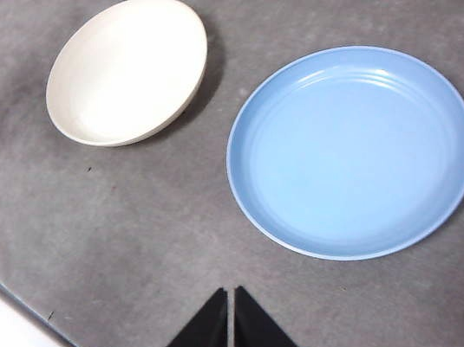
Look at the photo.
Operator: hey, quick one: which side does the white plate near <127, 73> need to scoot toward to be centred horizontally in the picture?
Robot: Right.
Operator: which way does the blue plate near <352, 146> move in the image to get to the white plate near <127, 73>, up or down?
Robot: Up.
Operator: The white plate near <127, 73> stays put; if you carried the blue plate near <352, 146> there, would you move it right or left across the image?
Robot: Left.
